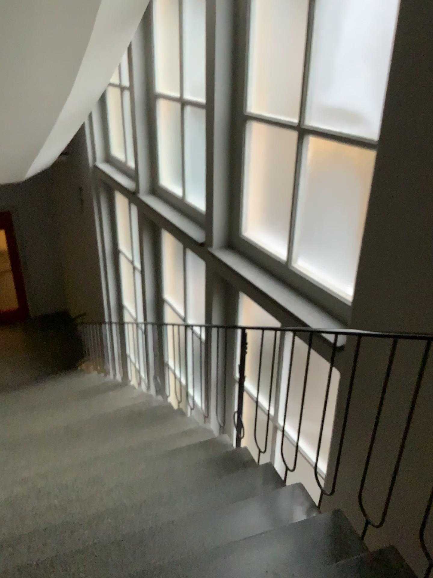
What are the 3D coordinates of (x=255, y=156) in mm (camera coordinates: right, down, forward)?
(284, -916, 3496)

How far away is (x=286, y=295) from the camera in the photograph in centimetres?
295

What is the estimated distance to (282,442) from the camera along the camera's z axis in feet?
7.99

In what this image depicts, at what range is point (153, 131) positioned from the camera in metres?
4.78

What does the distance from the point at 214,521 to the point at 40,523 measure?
34.6 inches

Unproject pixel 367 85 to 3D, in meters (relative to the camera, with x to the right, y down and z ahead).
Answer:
(0.70, -0.91, 2.24)

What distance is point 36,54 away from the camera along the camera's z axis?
3.33m

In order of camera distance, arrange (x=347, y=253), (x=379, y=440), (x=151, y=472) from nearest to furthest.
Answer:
1. (x=379, y=440)
2. (x=347, y=253)
3. (x=151, y=472)

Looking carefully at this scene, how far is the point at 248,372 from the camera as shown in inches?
115

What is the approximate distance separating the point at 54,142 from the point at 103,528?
12.6ft

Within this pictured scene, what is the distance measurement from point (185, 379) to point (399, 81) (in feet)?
9.70

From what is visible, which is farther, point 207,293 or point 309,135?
point 207,293

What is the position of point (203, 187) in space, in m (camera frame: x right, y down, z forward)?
(-0.11, -0.85, 4.30)

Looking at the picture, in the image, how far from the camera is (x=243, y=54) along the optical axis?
3.15 meters

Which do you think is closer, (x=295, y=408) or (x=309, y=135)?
(x=295, y=408)

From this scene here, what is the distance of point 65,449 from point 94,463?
1.73 ft

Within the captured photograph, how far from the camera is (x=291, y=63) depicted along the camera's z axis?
2939 mm

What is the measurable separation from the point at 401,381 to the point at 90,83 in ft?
11.3

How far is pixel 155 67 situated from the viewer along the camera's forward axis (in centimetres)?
454

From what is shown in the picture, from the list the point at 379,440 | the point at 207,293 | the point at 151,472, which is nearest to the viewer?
the point at 379,440

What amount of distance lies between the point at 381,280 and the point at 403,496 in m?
0.99

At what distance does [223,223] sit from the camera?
359 cm

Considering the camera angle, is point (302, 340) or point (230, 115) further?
point (230, 115)
